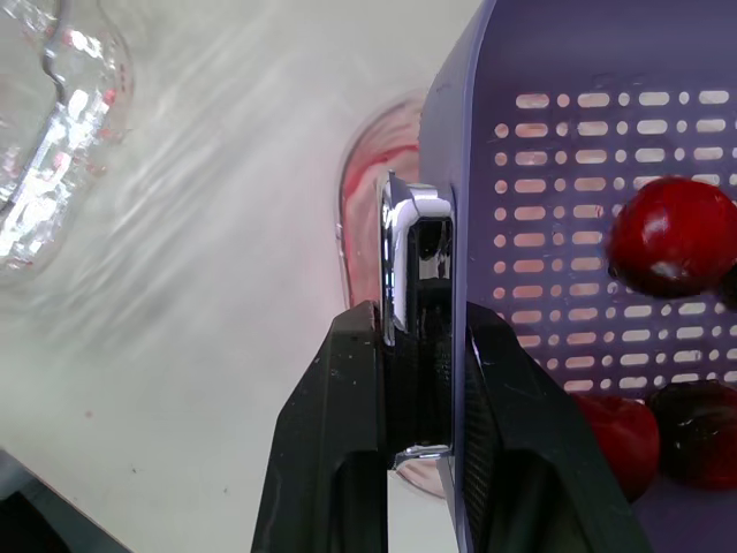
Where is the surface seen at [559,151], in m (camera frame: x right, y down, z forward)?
(0.056, -0.038, 0.133)

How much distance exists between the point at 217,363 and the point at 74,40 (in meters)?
0.17

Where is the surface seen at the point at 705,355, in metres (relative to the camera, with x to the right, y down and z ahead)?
(0.111, 0.026, 0.147)

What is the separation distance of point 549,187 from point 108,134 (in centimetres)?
20.2

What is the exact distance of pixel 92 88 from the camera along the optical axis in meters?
0.21

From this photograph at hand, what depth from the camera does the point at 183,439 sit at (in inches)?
8.74

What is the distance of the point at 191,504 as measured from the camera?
8.76 inches

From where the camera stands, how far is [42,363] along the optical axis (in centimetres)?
21.4

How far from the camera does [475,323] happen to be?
7.8 cm

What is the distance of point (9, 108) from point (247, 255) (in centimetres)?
13.0

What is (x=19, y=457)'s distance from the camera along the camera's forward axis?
0.699 ft

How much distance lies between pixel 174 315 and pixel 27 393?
0.08 meters

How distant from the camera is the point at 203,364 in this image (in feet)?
0.73

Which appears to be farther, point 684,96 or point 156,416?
point 156,416

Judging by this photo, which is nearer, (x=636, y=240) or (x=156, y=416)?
(x=636, y=240)

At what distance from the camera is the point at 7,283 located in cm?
21.3

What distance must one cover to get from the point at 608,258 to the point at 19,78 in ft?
0.87

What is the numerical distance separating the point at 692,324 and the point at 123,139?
249mm

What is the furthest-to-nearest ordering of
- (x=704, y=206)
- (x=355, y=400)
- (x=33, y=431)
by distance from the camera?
(x=33, y=431) → (x=704, y=206) → (x=355, y=400)

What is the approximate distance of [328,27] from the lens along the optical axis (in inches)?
8.98

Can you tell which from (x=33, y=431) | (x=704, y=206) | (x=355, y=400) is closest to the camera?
(x=355, y=400)

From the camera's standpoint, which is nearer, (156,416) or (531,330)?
(531,330)

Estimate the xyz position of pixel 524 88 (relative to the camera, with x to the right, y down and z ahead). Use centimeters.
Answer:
(4.4, -5.4, 12.7)
